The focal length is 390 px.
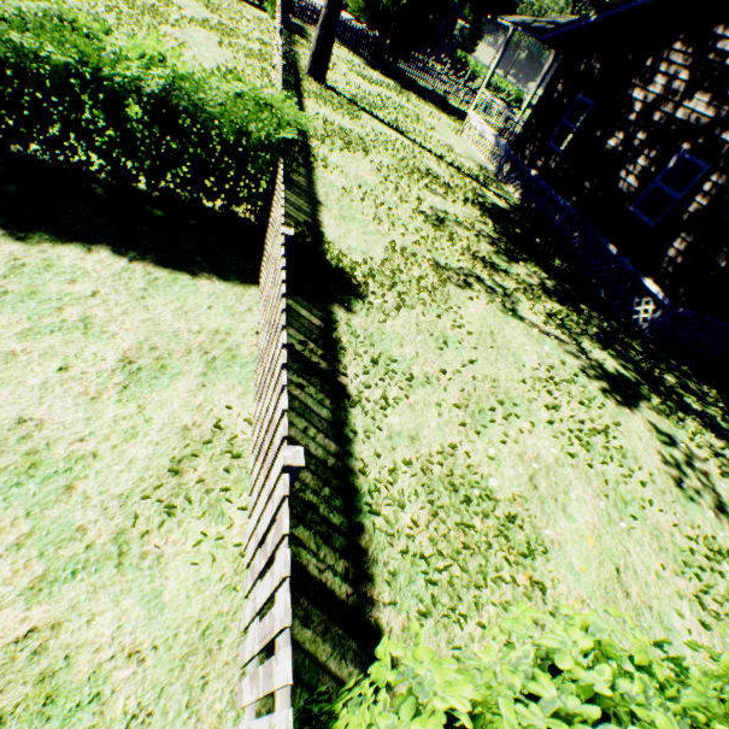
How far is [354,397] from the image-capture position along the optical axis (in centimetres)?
462

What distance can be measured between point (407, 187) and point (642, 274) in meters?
6.57

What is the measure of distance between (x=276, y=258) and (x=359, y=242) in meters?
3.83

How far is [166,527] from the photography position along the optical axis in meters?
2.96

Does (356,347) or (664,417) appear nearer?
(356,347)

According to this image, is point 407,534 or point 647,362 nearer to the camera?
point 407,534

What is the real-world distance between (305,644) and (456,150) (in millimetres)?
18599

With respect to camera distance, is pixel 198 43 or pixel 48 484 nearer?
pixel 48 484

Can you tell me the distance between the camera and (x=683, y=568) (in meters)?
4.74

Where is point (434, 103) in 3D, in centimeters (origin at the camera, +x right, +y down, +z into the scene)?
(434, -1612, 2396)

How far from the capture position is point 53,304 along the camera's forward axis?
394 centimetres

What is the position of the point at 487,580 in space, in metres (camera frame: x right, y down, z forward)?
(1.18, 2.07, 3.64)

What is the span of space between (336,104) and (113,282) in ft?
41.9

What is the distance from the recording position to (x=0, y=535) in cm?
258

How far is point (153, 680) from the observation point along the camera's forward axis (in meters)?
2.37

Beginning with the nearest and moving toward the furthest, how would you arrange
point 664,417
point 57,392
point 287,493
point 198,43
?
point 287,493
point 57,392
point 664,417
point 198,43

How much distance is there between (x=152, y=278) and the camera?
470 centimetres

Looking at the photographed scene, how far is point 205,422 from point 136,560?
1.26m

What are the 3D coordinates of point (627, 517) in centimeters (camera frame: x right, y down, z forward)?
(346, 202, 498)

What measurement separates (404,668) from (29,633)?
246cm

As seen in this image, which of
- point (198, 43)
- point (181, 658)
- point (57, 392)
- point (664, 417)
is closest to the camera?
point (181, 658)

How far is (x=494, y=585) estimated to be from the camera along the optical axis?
143 inches

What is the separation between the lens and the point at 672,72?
32.8 feet
